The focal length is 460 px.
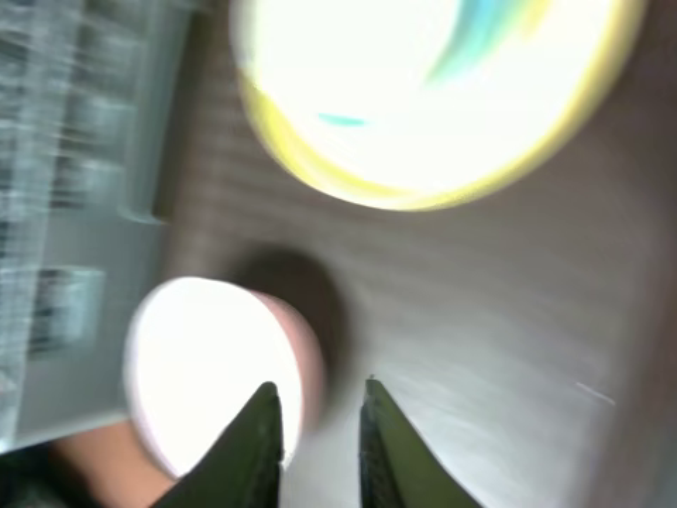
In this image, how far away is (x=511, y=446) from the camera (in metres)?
0.218

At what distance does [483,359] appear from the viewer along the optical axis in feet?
0.734

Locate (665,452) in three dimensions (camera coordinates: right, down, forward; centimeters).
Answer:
(13.0, 7.9, 18.9)

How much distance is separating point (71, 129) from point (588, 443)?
1.047ft

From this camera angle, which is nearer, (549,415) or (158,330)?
(549,415)

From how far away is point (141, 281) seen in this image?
32.7 cm

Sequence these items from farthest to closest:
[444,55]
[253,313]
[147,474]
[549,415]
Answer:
[147,474] > [253,313] > [549,415] > [444,55]

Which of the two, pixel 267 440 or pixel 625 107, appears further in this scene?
pixel 625 107

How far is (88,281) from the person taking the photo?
29.6cm

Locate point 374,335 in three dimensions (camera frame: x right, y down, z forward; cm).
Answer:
(1.9, 4.4, 25.1)

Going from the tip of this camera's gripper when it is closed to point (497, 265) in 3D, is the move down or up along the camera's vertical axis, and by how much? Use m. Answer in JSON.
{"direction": "up", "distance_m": 0.029}

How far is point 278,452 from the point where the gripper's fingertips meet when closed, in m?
0.010

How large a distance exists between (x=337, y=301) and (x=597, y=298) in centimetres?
12.7

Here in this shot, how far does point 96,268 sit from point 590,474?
30.0 centimetres

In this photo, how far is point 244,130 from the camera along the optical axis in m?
0.293

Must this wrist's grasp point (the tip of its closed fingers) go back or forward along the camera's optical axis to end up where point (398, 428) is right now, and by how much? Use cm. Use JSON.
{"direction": "back", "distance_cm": 2.2}

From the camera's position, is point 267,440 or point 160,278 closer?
point 267,440

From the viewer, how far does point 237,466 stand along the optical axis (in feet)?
0.197

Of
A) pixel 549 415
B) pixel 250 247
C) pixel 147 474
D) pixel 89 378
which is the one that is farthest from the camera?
pixel 147 474

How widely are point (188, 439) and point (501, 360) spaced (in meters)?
0.193

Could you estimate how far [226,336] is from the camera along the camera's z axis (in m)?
0.274

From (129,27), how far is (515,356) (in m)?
0.291

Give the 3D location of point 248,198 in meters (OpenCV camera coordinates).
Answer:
(-0.058, -0.036, 0.292)

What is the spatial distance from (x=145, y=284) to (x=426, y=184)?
0.218m

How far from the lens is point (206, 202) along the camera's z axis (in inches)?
12.16

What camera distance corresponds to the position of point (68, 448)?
39.7cm

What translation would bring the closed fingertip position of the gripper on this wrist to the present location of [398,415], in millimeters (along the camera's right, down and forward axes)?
(15, -8, -18)
